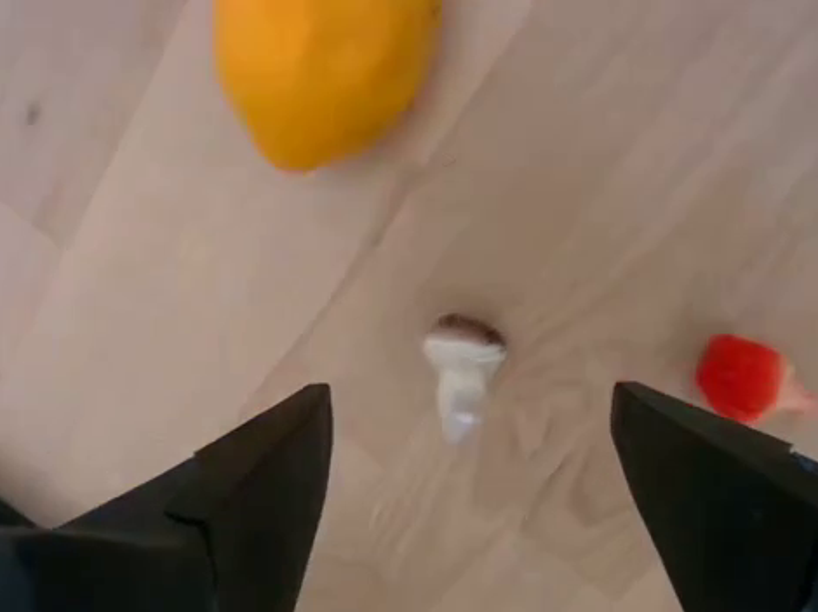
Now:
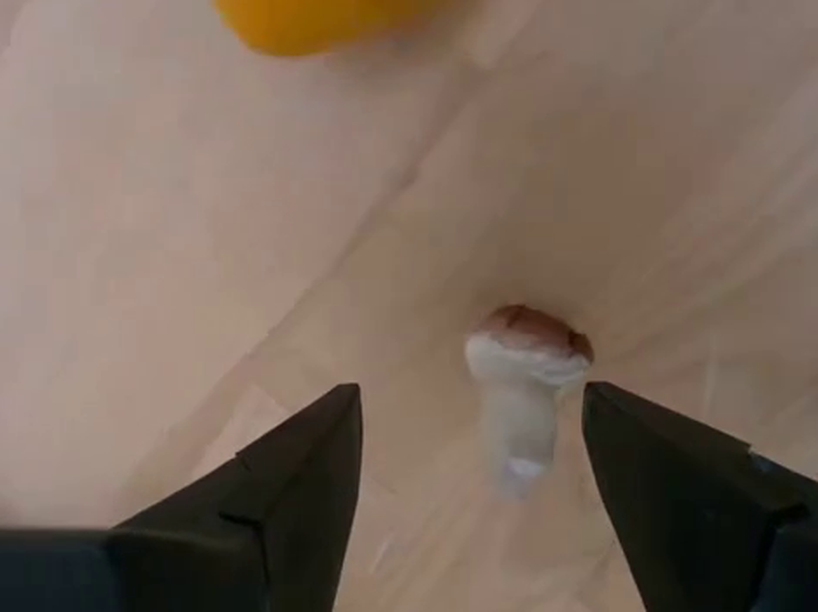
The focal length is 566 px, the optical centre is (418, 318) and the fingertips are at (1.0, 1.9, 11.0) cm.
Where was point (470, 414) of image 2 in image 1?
[431, 394]
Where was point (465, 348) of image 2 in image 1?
[423, 346]
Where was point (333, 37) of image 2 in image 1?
[327, 156]
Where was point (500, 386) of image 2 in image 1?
[446, 368]
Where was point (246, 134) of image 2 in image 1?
[268, 219]
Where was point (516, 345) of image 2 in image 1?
[451, 339]
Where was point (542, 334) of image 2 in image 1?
[466, 330]
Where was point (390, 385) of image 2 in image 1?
[375, 378]
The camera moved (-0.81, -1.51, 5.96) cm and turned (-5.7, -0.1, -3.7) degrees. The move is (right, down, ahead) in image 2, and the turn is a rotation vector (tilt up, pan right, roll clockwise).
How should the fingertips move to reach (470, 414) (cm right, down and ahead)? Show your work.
Same point in image 1: (431, 394)
Lens distortion: small
Without the rotation = (431, 394) rotated by (5.7, 0.1, 3.7) degrees = (429, 338)
Shift in y = 338 − 414 = -76 px
Pixels from centre = 338 − 318 = 20 px
Depth = (focal length × move down − pixels from centre × move ahead) ÷ shift = (566 × (-1.51) − 20 × 5.96) ÷ (-76) = (-854.66 − 119.2) ÷ (-76) = -973.86 ÷ (-76) = 12.8 cm
Right of the camera = (x − centre x) × depth ÷ focal length = (470 − 418) × 12.8 ÷ 566 = 1.2 cm
Down from the camera = (y − centre y) × depth ÷ focal length = (414 − 318) × 12.8 ÷ 566 = 2.2 cm
From the fingertips = (right, down, depth) − fingertips = (1.2, 2.2, 12.8) − (1.0, 1.9, 11.0) = (0.2, 0.3, 1.8) cm
Between the fingers? no
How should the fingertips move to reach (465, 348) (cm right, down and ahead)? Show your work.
Same point in image 1: (423, 346)
Lens distortion: small
Without the rotation = (423, 346) rotated by (5.7, 0.1, 3.7) degrees = (424, 290)
Shift in y = 290 − 348 = -58 px
Pixels from centre = 290 − 318 = -28 px
Depth = (focal length × move down − pixels from centre × move ahead) ÷ shift = (566 × (-1.51) − (-28) × 5.96) ÷ (-58) = (-854.66 − (-166.88)) ÷ (-58) = -687.78 ÷ (-58) = 11.9 cm
Right of the camera = (x − centre x) × depth ÷ focal length = (465 − 418) × 11.9 ÷ 566 = 1.0 cm
Down from the camera = (y − centre y) × depth ÷ focal length = (348 − 318) × 11.9 ÷ 566 = 0.6 cm
From the fingertips = (right, down, depth) − fingertips = (1.0, 0.6, 11.9) − (1.0, 1.9, 11.0) = (0.0, -1.3, 0.9) cm
Between the fingers? maybe
